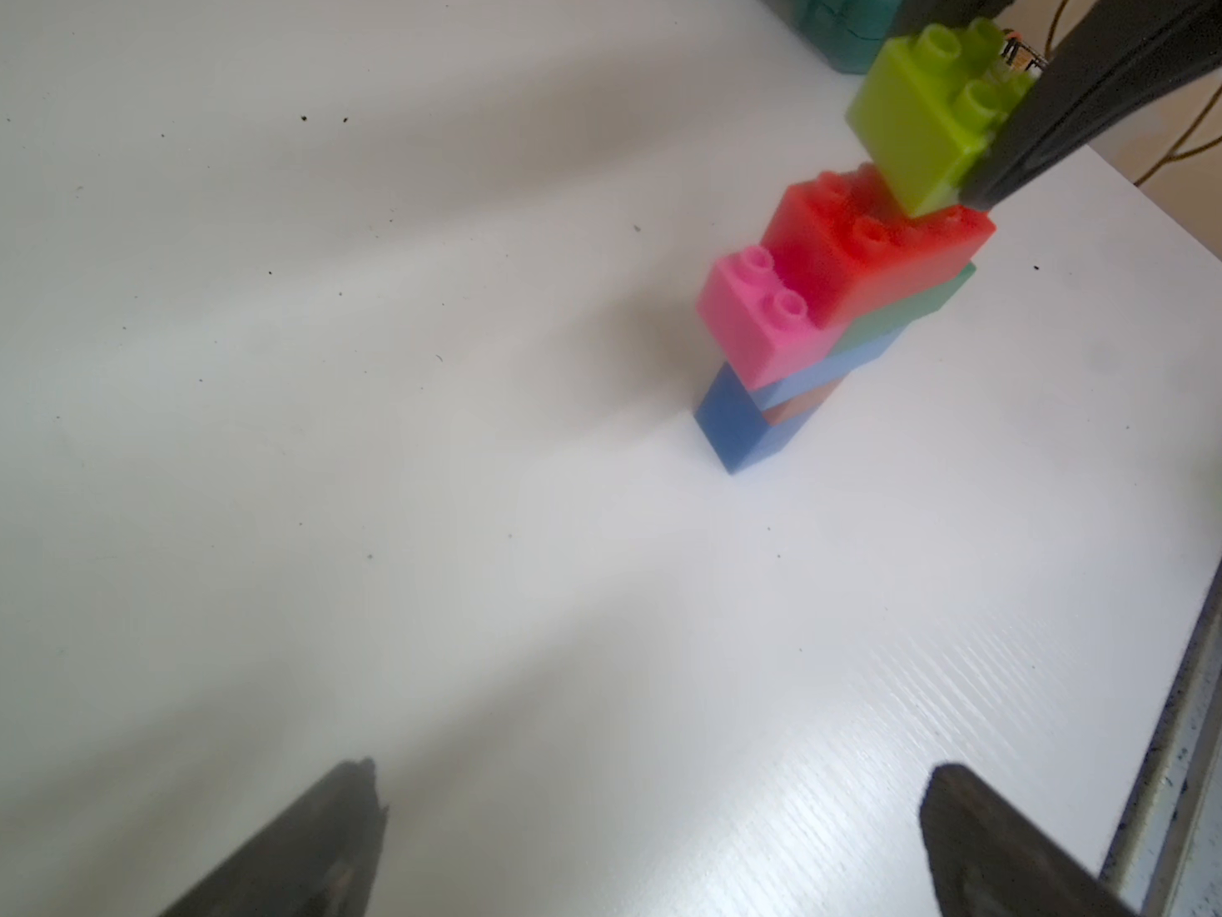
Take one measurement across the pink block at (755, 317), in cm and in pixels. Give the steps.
Actual span ≈ 4.0 cm
Opposite edges: (710, 274), (806, 366)
Apparent span = √((806 − 710)² + (366 − 274)²) = 133 px
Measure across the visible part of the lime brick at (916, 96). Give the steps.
Actual span ≈ 3.4 cm
Opposite edges: (872, 68), (989, 144)
Apparent span = √((989 − 872)² + (144 − 68)²) = 140 px
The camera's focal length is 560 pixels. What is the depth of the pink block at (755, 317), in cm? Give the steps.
Depth = focal length × actual span ÷ apparent span = 560 × 4.0 ÷ 133 = 16.8 cm
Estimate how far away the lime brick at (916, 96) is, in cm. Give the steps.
Depth = focal length × actual span ÷ apparent span = 560 × 3.4 ÷ 140 = 13.6 cm
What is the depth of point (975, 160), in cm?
13.0
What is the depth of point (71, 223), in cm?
20.6
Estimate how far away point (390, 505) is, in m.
0.19
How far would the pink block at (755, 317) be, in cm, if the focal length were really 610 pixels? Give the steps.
Depth = focal length × actual span ÷ apparent span = 610 × 4.0 ÷ 133 = 18.3 cm
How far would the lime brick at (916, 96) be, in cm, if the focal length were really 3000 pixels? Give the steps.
Depth = focal length × actual span ÷ apparent span = 3000 × 3.4 ÷ 140 = 72.9 cm
